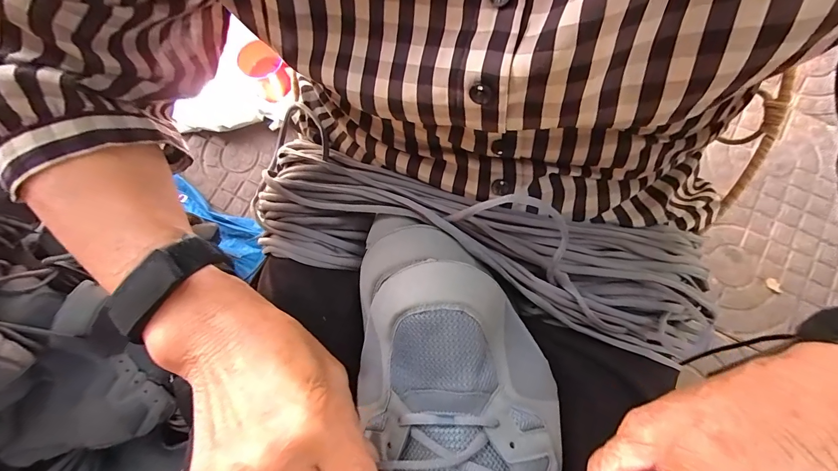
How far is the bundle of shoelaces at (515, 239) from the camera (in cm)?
27.5
